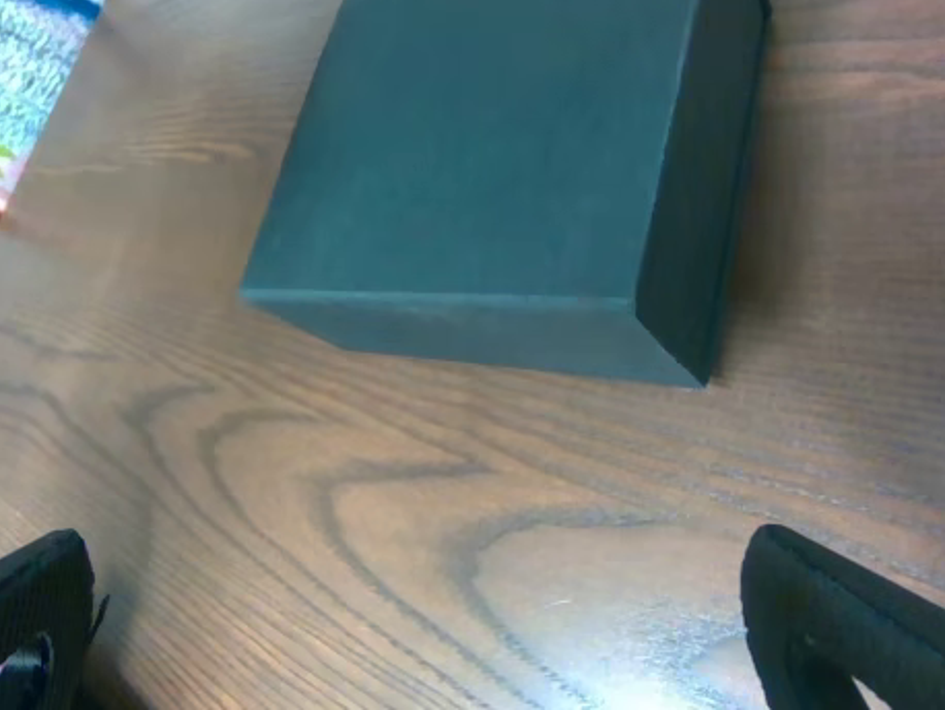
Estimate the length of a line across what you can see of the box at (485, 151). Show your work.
Real span ≈ 20.9 cm
Opposite edges: (296, 131), (743, 179)
Span in pixels = sqrt((743 - 296)^2 + (179 - 131)^2) = 450 px
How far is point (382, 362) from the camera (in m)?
0.370
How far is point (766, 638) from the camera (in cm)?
8.5
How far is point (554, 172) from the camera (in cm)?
23.3
